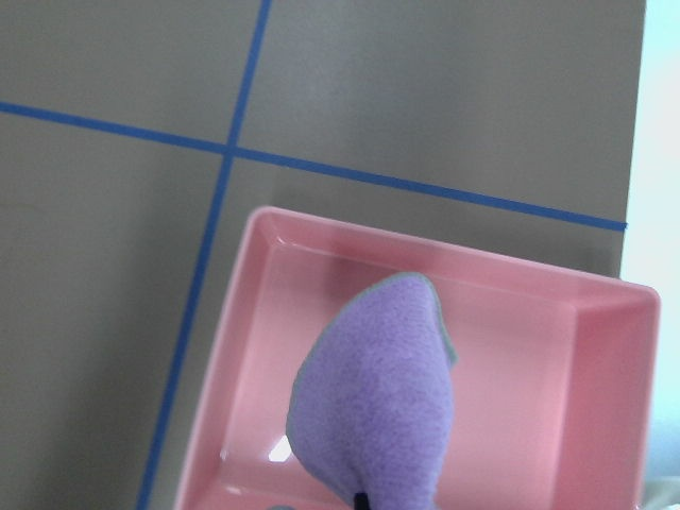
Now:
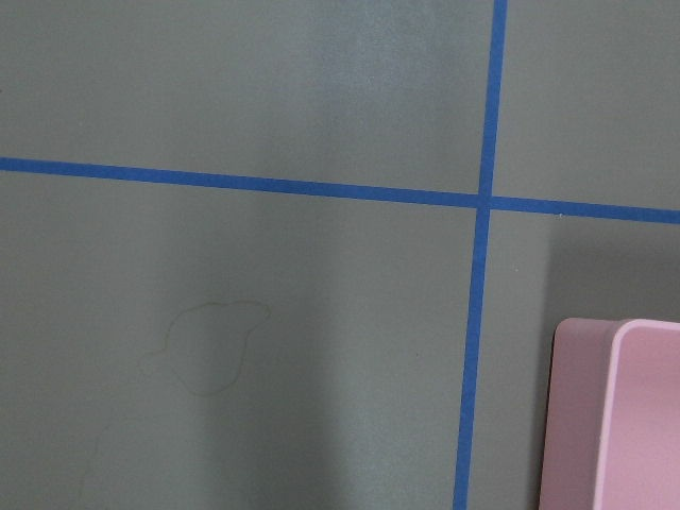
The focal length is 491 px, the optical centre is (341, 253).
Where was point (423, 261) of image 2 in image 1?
[174, 188]
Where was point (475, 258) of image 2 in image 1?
[216, 190]
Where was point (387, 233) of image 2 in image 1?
[149, 164]
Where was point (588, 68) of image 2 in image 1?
[319, 63]
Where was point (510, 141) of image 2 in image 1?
[255, 107]
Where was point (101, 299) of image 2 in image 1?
out of view
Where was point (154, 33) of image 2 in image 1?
out of view
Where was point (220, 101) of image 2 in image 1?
[34, 51]
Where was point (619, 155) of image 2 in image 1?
[335, 127]
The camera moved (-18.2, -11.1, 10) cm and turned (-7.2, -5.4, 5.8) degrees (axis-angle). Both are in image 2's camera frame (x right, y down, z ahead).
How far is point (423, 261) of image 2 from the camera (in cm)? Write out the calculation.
Match in image 1: (174, 188)
Lens distortion: small
Without the rotation = (174, 188) rotated by (7.2, 5.4, -5.8) degrees = (212, 142)
Parallax in x = 212 - 423 = -211 px
Pixels from centre = 212 - 341 = -129 px
Depth = (focal length * move right - pixels from centre * move ahead) / parallax = (491 * (-18.2) - (-129) * 10) / (-211) = (-8936.2 - (-1290)) / (-211) = -7646.2 / (-211) = 36.2 cm
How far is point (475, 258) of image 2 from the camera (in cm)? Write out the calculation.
Match in image 1: (216, 190)
Lens distortion: small
Without the rotation = (216, 190) rotated by (7.2, 5.4, -5.8) degrees = (253, 139)
Parallax in x = 253 - 475 = -222 px
Pixels from centre = 253 - 341 = -88 px
Depth = (focal length * move right - pixels from centre * move ahead) / parallax = (491 * (-18.2) - (-88) * 10) / (-222) = (-8936.2 - (-880)) / (-222) = -8056.2 / (-222) = 36.3 cm
